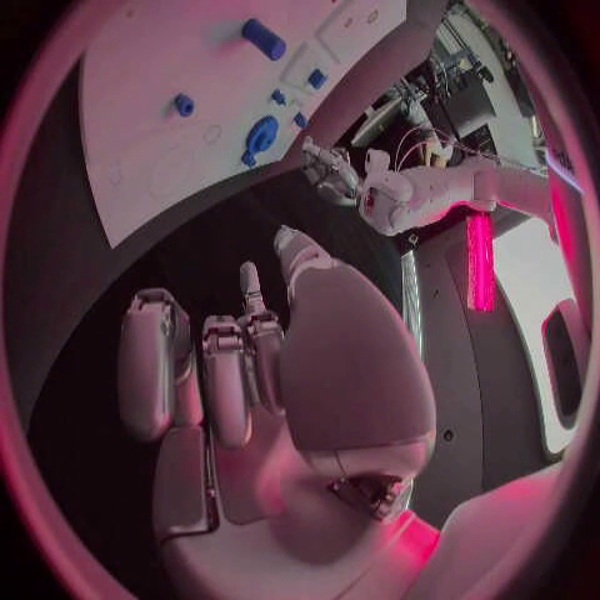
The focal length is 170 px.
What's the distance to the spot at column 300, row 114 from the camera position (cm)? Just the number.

24.7

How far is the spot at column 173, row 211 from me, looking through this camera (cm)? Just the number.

22.3

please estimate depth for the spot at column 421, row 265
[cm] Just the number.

196.9

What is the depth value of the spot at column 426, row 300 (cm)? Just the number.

165.6

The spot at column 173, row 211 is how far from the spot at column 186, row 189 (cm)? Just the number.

6.1

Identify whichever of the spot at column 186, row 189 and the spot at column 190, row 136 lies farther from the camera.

spot at column 186, row 189

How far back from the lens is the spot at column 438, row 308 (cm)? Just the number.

149.2

